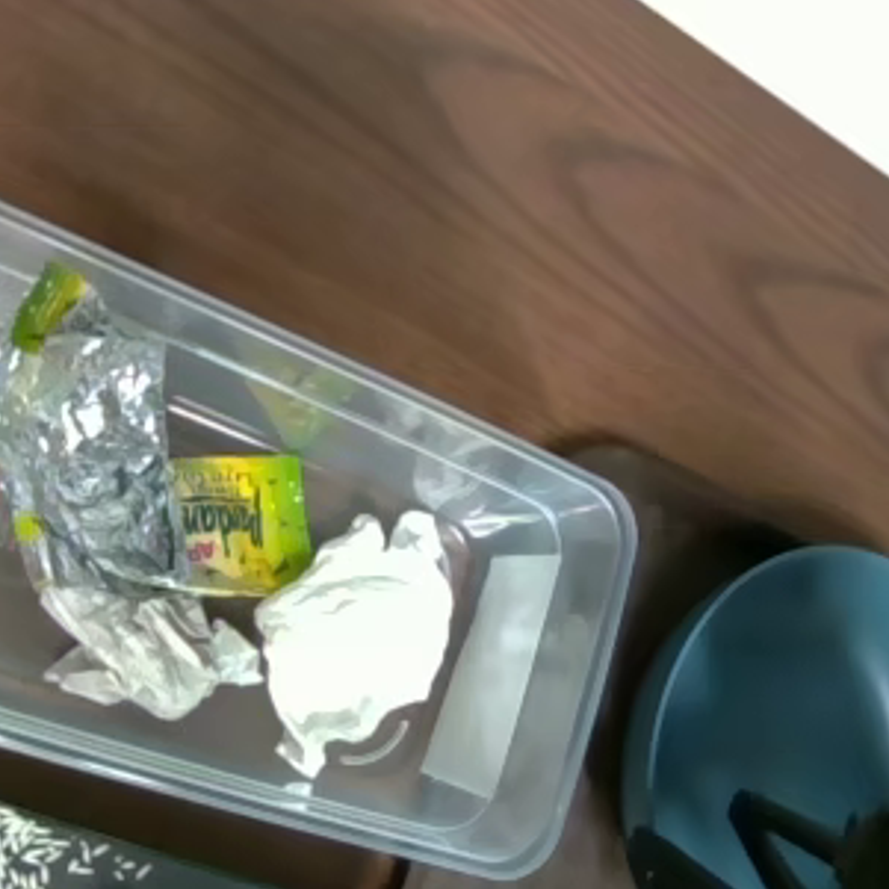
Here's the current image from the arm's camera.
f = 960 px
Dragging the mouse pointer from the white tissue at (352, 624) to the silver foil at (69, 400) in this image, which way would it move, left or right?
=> left
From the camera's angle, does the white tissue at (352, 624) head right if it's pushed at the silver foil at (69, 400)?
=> no
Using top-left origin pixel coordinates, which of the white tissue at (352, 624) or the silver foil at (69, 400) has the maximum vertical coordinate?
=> the white tissue
